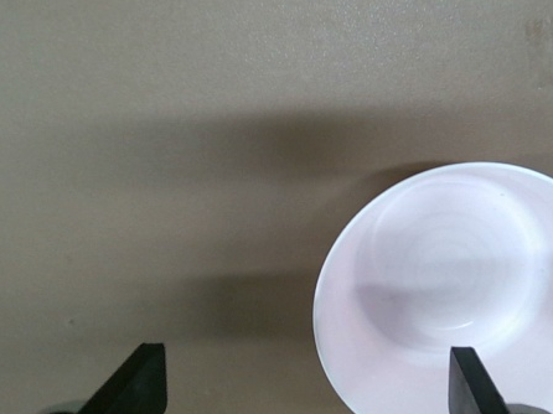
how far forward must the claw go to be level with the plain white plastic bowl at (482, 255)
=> That'd be 2.3 in.
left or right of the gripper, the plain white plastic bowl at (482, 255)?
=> Hmm, right.
